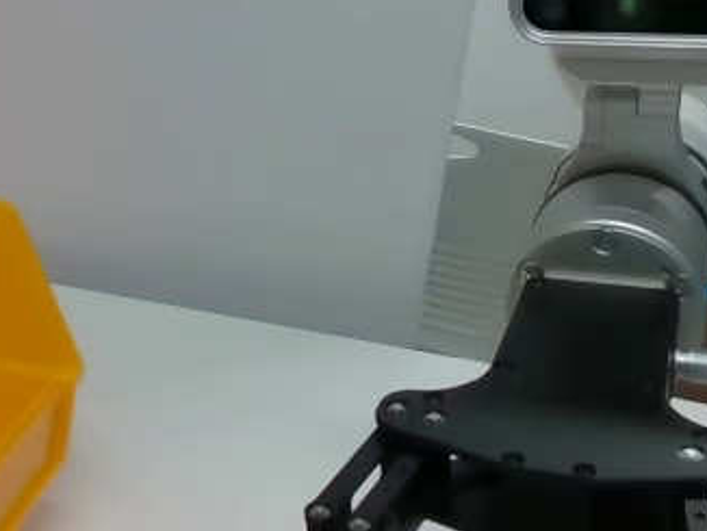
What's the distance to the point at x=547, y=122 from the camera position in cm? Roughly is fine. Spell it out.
two hundred eighty centimetres
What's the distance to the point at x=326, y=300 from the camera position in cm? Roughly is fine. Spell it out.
eighty-eight centimetres
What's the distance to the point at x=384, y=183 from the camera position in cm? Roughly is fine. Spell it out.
eighty-six centimetres
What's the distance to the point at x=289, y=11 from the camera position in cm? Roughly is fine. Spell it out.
eighty-three centimetres
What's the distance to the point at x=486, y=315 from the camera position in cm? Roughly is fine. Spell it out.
one hundred seventy-seven centimetres
